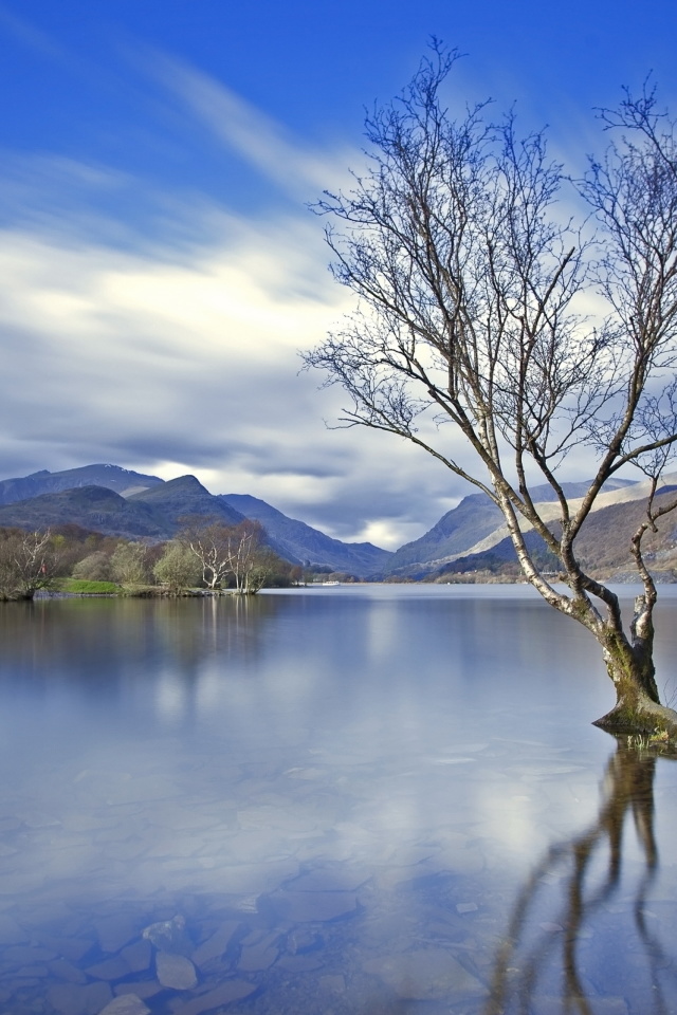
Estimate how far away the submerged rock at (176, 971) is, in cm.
511.7
